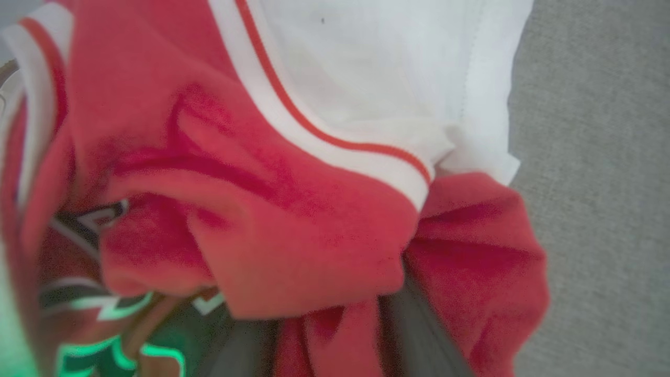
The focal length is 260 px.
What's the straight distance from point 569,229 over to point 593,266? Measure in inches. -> About 0.6 in
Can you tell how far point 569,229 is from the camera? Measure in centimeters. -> About 8.6 cm
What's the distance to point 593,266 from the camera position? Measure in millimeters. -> About 85 mm
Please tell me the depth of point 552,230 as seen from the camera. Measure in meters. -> About 0.086 m
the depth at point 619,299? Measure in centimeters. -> About 8.4 cm
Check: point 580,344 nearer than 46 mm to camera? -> No
